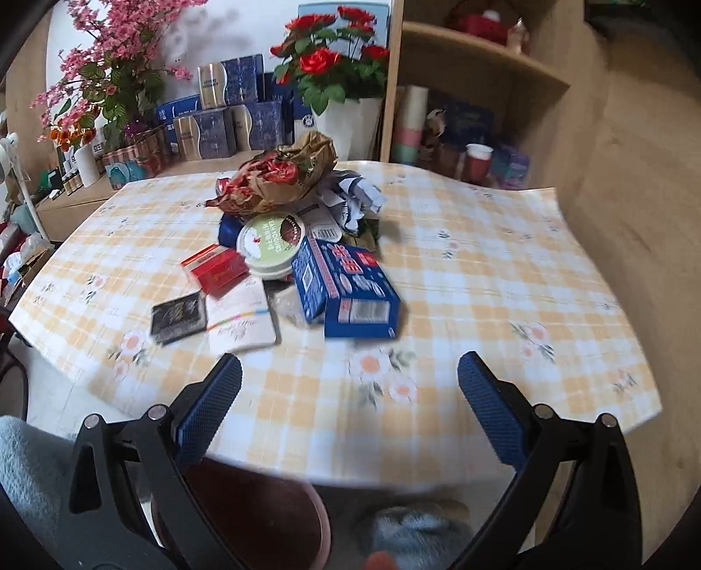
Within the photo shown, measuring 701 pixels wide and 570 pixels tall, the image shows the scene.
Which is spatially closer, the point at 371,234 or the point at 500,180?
the point at 371,234

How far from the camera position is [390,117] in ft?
1.590

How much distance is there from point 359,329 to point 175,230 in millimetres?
363

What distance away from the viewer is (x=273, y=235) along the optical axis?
289 mm

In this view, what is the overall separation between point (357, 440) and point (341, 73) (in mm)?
593

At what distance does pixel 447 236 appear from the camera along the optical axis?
396 millimetres

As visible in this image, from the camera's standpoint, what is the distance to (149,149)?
1.990 feet

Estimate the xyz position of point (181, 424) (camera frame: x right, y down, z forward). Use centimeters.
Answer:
(-5.1, 4.3, 6.1)

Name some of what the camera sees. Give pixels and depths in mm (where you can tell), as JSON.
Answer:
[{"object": "tub", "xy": [272, 246], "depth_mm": 282}, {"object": "blue carton", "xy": [346, 285], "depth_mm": 233}, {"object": "brown paper", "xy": [281, 176], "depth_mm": 244}, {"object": "bin", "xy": [250, 513]}]

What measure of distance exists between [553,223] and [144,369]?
771 mm

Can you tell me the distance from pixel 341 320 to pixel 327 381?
5.7 cm

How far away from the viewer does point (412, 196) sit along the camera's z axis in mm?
488

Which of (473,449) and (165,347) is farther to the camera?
(165,347)

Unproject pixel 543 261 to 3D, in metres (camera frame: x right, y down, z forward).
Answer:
(0.328, -0.034, 0.375)

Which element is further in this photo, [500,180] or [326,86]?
[500,180]

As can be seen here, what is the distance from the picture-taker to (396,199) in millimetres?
474

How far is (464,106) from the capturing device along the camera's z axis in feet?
2.124

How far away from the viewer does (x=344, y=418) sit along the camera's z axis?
0.663 feet
